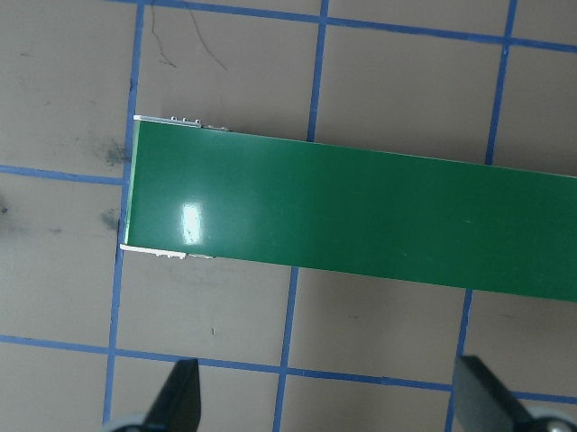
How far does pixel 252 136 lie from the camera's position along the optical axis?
488 mm

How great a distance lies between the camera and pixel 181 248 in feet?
1.631

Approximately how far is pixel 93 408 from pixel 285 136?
0.466 metres

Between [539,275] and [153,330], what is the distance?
19.72 inches

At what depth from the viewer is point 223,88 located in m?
0.554

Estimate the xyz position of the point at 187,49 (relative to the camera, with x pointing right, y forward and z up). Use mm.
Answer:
(-141, 551, 217)

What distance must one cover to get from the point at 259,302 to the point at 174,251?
144 millimetres

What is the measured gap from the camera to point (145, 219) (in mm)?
496

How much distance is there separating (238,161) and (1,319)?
410 mm

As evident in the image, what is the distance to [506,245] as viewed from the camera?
492 mm

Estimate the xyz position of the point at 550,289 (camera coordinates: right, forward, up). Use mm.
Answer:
(307, 497, -91)

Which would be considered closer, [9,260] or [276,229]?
[276,229]

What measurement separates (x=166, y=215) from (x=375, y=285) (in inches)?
11.42

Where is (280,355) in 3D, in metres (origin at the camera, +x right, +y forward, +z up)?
(-0.018, 0.578, -0.196)

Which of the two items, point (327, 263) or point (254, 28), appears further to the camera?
point (254, 28)

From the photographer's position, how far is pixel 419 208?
49.0 cm

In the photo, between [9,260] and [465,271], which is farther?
[9,260]

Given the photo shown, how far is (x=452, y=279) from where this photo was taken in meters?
0.495

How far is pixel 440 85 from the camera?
552 mm

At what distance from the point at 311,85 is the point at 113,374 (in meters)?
0.484

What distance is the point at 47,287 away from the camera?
573 mm
